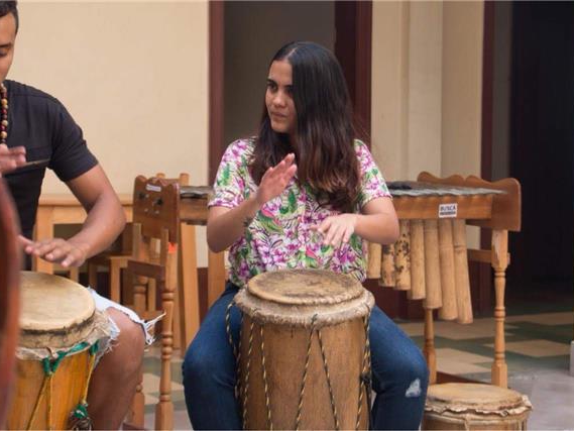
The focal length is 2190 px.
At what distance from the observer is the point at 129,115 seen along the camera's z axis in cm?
1259

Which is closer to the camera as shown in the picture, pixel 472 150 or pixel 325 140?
pixel 325 140

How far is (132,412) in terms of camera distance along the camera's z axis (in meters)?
9.06

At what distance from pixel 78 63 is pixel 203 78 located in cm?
101

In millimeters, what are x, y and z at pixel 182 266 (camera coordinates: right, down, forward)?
(-573, 281, 11967)

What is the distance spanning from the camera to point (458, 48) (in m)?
14.8

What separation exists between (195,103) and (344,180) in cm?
588

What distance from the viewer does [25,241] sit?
5466 millimetres

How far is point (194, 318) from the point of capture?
11.9m

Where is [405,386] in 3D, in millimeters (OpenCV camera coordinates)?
(359, 518, 6653)

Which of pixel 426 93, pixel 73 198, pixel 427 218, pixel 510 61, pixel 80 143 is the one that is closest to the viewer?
pixel 80 143

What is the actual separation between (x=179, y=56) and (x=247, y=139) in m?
5.54

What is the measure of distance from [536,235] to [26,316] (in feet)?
45.2

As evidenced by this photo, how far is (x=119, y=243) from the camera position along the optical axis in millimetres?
12223

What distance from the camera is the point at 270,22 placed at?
19291 millimetres

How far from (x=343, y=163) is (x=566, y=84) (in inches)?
460

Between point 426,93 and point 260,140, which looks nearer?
point 260,140

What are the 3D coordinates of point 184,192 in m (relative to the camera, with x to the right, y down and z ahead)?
(-0.41, -0.09, 8.73)

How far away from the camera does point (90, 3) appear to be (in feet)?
40.4

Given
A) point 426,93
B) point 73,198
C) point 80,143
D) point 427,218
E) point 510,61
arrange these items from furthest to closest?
point 510,61 > point 426,93 > point 73,198 > point 427,218 > point 80,143

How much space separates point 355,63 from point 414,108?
0.62 meters

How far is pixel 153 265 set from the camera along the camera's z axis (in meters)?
8.94

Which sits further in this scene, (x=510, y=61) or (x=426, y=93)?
(x=510, y=61)
